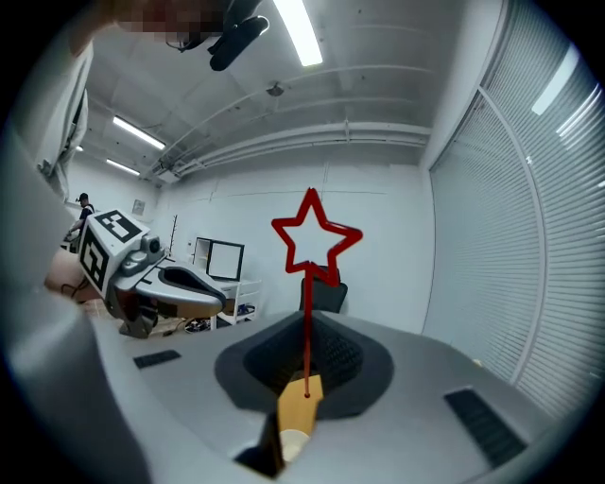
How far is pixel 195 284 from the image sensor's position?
0.162 meters

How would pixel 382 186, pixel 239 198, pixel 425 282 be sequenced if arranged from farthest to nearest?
pixel 239 198, pixel 382 186, pixel 425 282

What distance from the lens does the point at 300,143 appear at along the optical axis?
174.8cm

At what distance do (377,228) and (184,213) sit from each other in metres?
4.210

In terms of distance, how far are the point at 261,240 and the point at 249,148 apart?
1486 mm

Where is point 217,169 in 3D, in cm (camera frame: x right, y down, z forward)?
(-206.8, -166.5, 285.8)

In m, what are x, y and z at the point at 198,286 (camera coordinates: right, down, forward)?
(-0.146, 0.063, 0.162)

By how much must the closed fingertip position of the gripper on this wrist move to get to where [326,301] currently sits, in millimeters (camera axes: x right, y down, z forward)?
(234, 612, 1380)

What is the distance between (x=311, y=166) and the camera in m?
2.109

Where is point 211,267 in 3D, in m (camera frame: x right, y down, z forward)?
(-1.113, 0.326, 1.491)

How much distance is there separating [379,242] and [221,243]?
191.2 cm

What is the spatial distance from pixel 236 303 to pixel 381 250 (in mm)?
1725

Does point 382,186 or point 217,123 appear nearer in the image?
point 382,186

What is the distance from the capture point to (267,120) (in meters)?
2.072

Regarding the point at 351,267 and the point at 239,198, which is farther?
the point at 239,198

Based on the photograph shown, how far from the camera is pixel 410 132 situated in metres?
1.233

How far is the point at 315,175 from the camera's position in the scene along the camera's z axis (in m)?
2.057

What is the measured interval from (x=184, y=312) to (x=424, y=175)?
7.488 ft

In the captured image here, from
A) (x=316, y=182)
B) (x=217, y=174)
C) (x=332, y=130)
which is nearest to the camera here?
(x=332, y=130)

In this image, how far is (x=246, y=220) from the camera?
228.5 centimetres

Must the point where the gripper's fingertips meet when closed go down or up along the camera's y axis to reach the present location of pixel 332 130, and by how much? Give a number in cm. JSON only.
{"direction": "up", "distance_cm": 142.4}

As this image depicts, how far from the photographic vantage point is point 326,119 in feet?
6.456

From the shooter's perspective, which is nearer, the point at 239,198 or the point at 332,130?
the point at 332,130

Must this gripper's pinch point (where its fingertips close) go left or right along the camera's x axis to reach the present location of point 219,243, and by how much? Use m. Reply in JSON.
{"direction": "left", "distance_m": 1.025}

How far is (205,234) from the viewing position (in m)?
2.546

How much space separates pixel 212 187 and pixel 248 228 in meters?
1.607

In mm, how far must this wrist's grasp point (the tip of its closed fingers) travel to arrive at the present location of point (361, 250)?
1730
